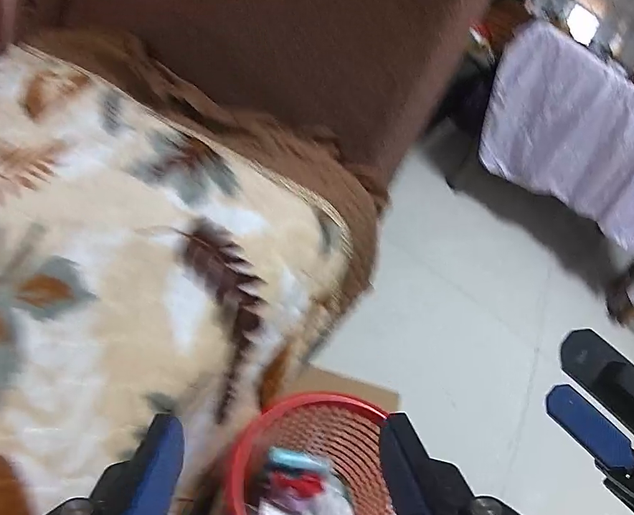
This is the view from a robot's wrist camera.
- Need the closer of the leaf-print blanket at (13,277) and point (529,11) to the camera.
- the leaf-print blanket at (13,277)
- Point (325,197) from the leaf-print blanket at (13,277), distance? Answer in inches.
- roughly 13.2 in
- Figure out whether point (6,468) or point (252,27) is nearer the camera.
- point (6,468)
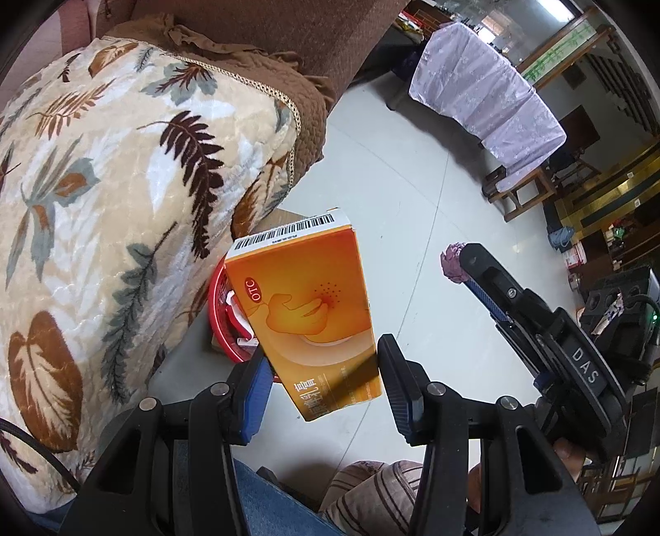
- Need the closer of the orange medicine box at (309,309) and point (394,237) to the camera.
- the orange medicine box at (309,309)
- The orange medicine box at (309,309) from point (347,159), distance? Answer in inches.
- roughly 37.4 in
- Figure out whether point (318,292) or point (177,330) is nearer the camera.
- point (318,292)
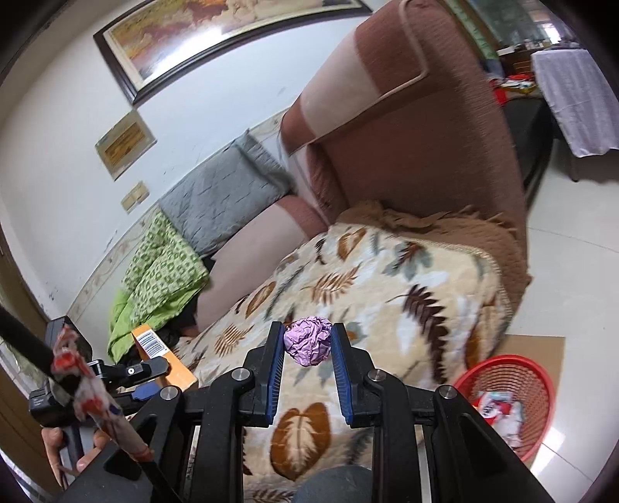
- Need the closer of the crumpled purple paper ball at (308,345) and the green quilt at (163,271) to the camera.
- the crumpled purple paper ball
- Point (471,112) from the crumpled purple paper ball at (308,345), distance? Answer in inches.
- roughly 19.1 in
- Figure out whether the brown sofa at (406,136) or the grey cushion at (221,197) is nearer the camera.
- the brown sofa
